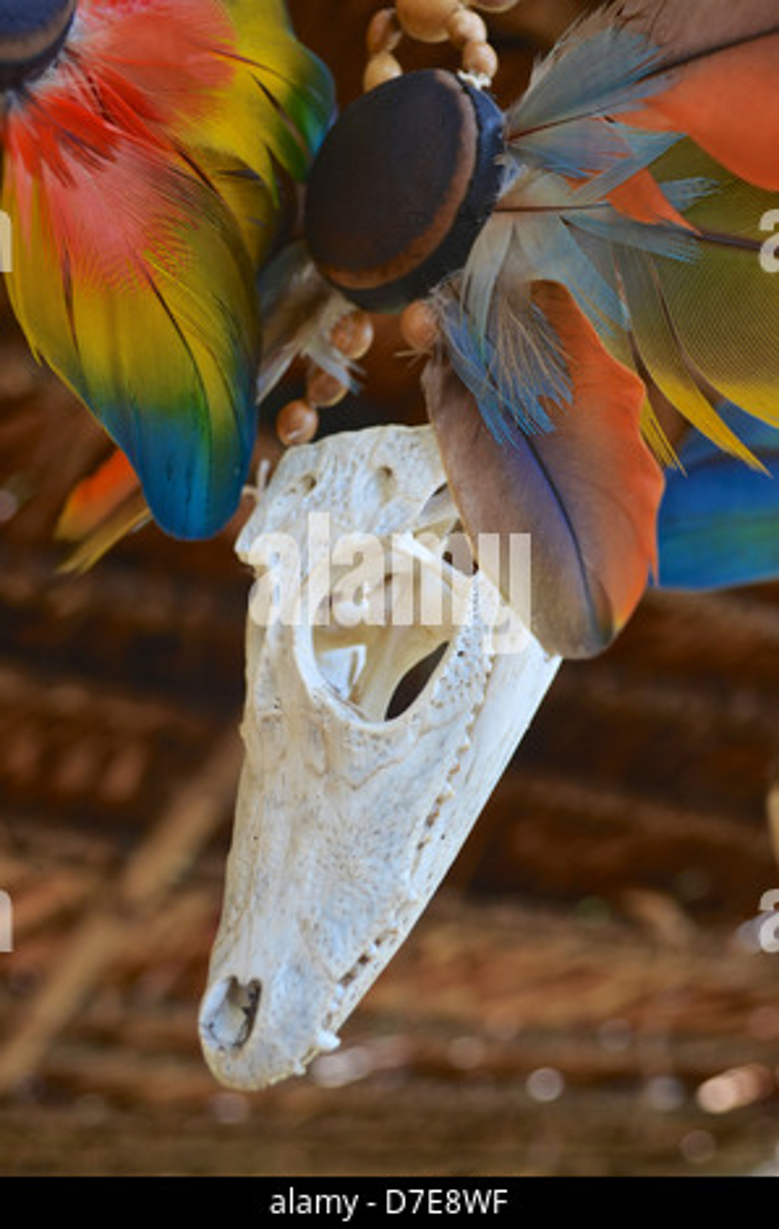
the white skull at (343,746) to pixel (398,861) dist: 0.018 m.
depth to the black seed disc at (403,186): 0.372 m.
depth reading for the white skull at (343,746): 0.368 m.
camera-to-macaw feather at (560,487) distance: 0.373 m.
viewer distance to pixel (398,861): 0.363 m.
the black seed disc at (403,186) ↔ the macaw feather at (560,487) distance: 0.046 m.
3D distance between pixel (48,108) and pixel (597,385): 0.083 m.
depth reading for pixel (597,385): 0.375 m.
